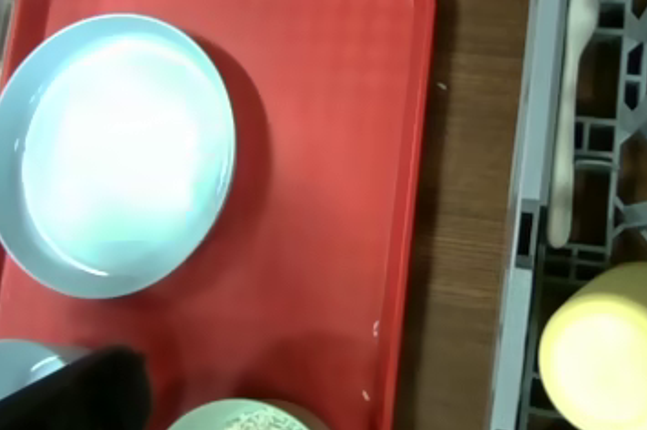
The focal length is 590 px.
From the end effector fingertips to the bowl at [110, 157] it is 363mm.
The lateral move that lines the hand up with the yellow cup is 84mm right.
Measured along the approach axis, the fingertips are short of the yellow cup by 109mm.
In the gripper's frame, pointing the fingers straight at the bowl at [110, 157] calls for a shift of 205mm left and 92mm down.
